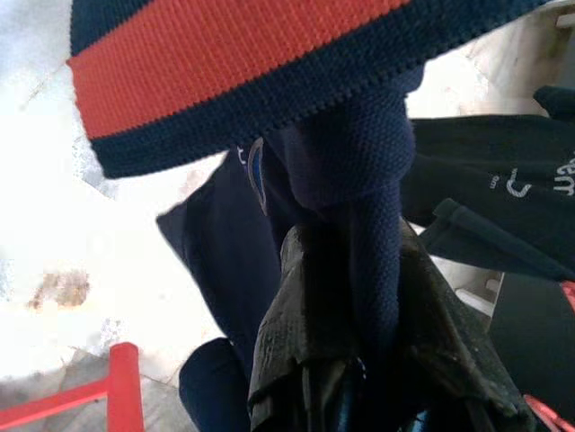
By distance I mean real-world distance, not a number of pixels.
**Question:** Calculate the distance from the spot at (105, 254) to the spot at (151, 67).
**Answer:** about 841mm

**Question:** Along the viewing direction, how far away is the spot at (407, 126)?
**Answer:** about 56mm

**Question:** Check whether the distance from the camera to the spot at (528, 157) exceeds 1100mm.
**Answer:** no

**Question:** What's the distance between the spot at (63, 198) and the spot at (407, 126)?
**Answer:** about 812mm

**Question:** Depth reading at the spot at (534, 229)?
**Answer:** about 487mm

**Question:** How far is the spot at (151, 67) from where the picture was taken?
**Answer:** about 58mm

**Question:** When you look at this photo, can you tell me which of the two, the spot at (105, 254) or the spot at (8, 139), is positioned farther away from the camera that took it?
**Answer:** the spot at (105, 254)

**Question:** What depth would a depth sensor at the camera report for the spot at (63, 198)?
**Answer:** about 719mm

